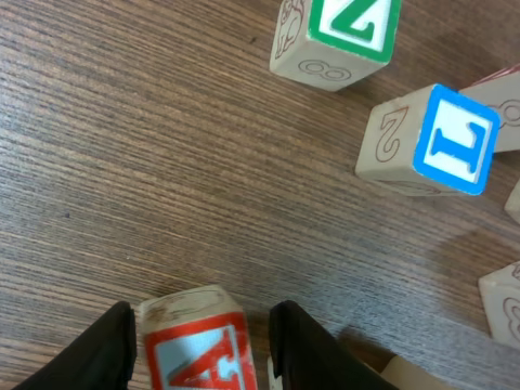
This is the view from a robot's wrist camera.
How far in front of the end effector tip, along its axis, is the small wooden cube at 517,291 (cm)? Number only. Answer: 3.9
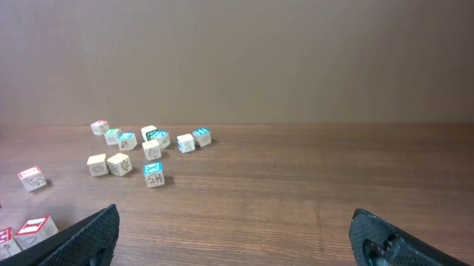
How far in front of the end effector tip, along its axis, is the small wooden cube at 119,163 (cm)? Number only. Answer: 30.9
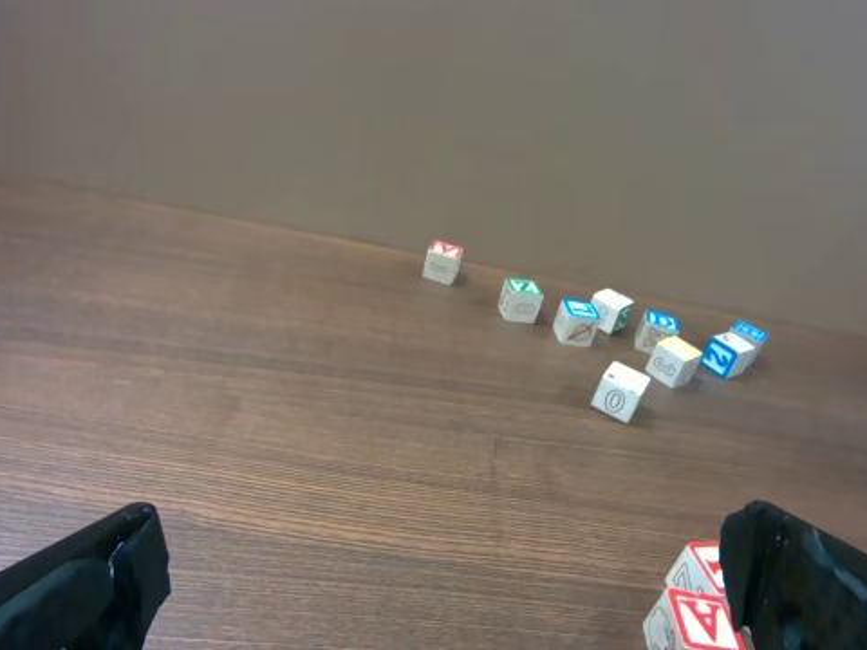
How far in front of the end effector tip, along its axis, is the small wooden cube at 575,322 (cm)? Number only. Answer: 39.2
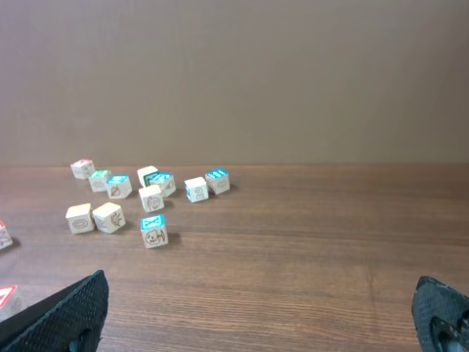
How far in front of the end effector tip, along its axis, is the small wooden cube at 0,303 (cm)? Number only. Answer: 15.0
